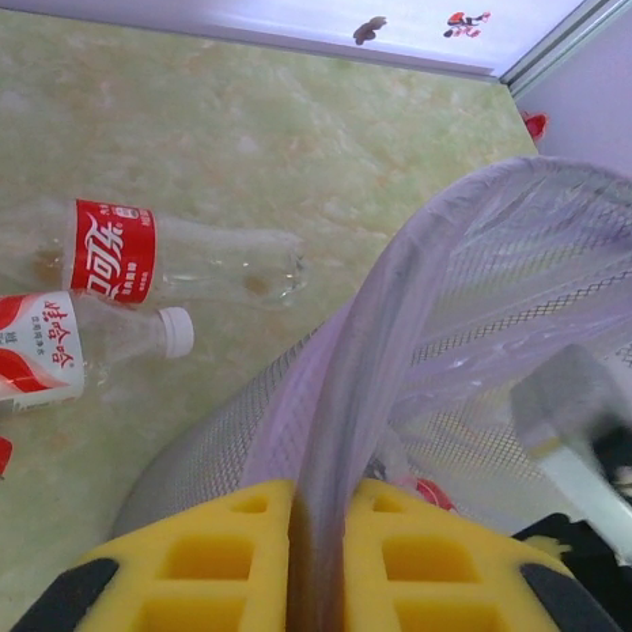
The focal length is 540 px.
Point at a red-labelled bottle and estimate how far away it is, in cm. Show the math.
Position in the image: (129, 254)
Edge pixels: (98, 291), (110, 204)
Apparent size = √((110 − 98)² + (291 − 204)²) = 88 px
Physical size ≈ 5.4 cm
Depth = focal length × physical size / apparent size = 540 × 5.4 / 88 = 33.1 cm
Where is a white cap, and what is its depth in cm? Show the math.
Position in the image: (178, 322)
Edge pixels: (174, 308), (181, 356)
Apparent size = √((181 − 174)² + (356 − 308)²) = 49 px
Physical size ≈ 3.1 cm
Depth = focal length × physical size / apparent size = 540 × 3.1 / 49 = 34.2 cm
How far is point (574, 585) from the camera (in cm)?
6.0
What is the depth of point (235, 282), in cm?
41.3
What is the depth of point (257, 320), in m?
0.415
